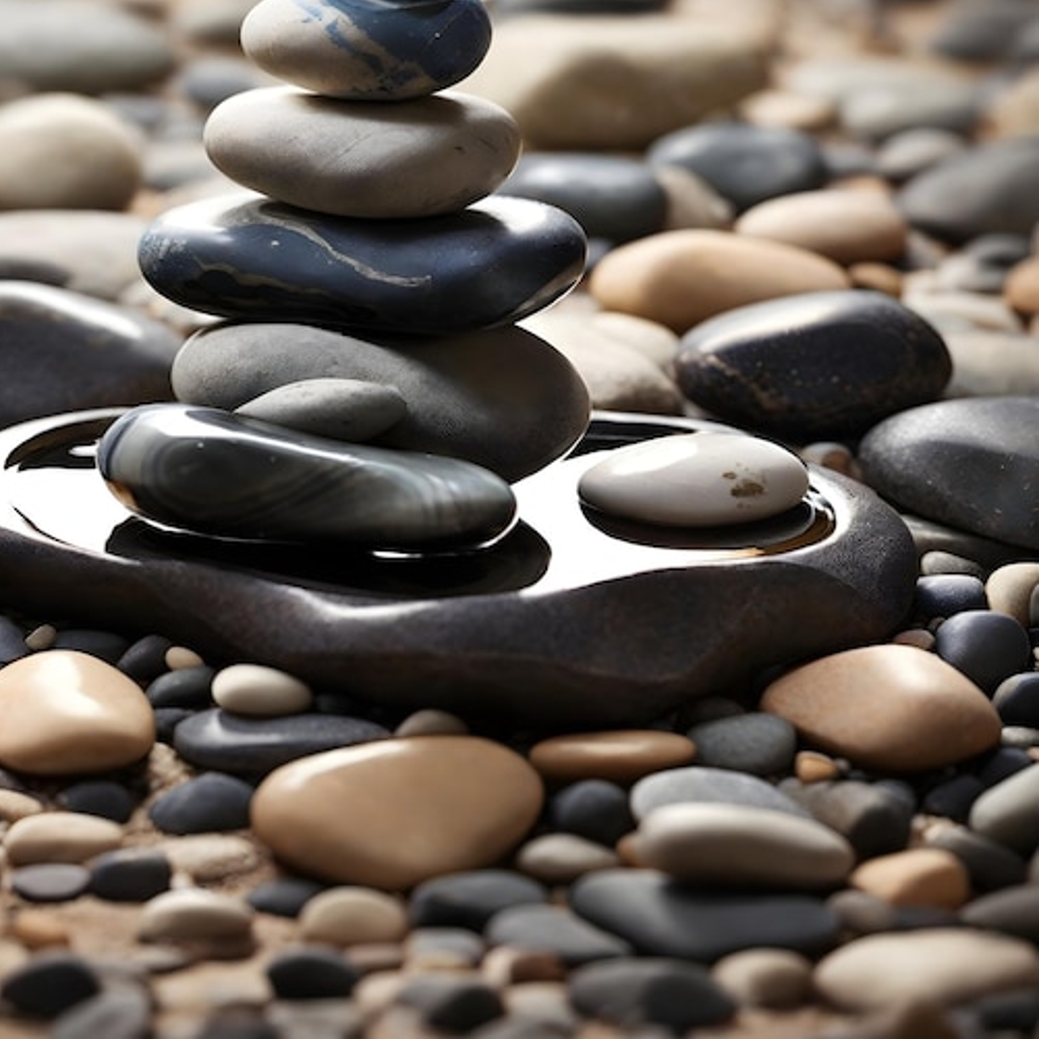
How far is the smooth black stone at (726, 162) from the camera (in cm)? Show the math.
Endpoints: (647, 154), (827, 175)
Real size ≈ 5.3 cm
Size in pixels = √((827 - 647)² + (175 - 154)²) = 181 px
Focal length ≈ 5870 px
Depth = focal length · real size / size in pixels = 5870 · 5.3 / 181 = 171.9 cm
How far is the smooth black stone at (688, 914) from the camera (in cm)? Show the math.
Endpoints: (569, 896), (837, 940)
Real size ≈ 6.0 cm
Size in pixels = √((837 - 569)² + (940 - 896)²) = 272 px
Depth = focal length · real size / size in pixels = 5870 · 6.0 / 272 = 129.5 cm
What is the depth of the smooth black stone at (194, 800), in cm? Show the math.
Endpoints: (149, 807), (251, 798)
Real size ≈ 2.3 cm
Size in pixels = √((251 - 149)² + (807 - 798)²) = 102 px
Depth = focal length · real size / size in pixels = 5870 · 2.3 / 102 = 132.4 cm
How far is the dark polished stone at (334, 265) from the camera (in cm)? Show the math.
Endpoints: (138, 265), (584, 268)
Real size ≈ 10.7 cm
Size in pixels = √((584 - 138)² + (268 - 265)²) = 446 px
Depth = focal length · real size / size in pixels = 5870 · 10.7 / 446 = 140.8 cm
